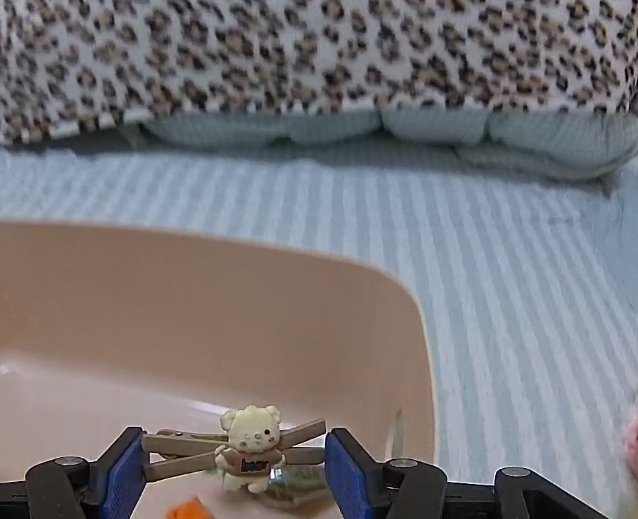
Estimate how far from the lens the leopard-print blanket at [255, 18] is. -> ~51.4 centimetres
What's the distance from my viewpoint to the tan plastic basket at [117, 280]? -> ~27.2 centimetres
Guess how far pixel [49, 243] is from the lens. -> ~26.5 centimetres
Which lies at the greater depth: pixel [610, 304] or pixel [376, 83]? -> pixel [376, 83]
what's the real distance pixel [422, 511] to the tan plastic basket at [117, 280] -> ~23.7 centimetres
